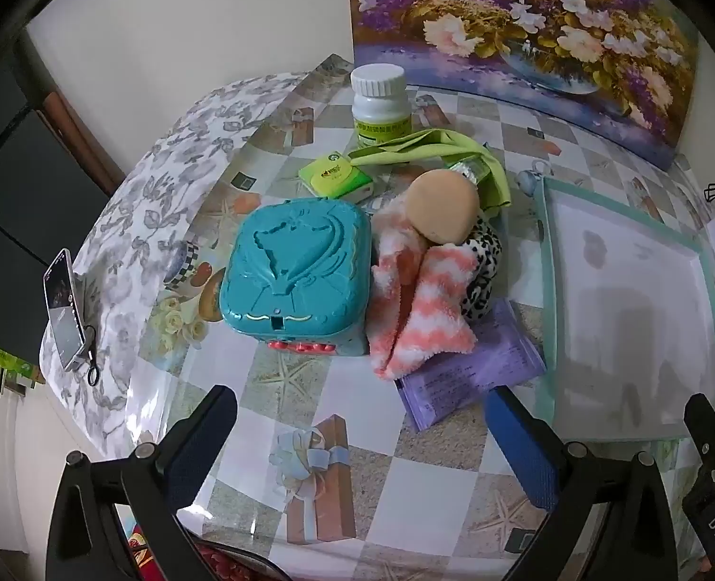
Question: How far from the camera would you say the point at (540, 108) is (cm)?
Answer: 32.2

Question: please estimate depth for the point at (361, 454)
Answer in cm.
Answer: 17.5

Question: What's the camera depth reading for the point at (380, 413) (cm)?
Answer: 18.7

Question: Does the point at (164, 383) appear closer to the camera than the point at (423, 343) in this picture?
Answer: no

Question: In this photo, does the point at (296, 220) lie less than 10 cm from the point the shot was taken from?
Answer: no

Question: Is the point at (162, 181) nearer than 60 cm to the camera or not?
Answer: yes

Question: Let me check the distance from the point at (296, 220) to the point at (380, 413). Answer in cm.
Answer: 13.6

